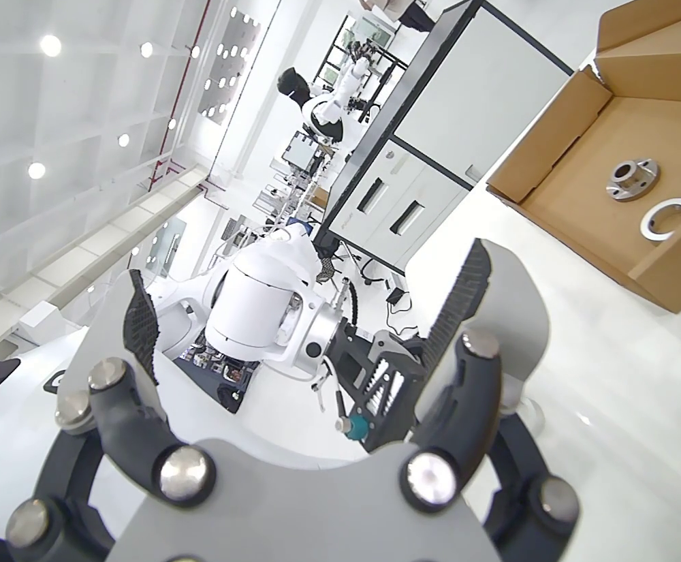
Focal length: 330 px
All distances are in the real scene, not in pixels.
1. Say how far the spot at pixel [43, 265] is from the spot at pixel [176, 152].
They're about 9.8 feet apart.
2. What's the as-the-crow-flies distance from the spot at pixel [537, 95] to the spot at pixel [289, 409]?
Approximately 9.9 feet.
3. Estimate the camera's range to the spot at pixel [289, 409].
About 10.2 feet.
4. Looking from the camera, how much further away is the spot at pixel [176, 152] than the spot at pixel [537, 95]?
Approximately 16.9 feet.
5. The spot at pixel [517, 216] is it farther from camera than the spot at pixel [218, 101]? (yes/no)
no
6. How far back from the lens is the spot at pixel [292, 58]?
Somewhere near 17.5 feet.
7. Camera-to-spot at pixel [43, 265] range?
14.9 feet.
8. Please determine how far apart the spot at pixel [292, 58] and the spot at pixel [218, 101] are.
Roughly 5.2 feet.
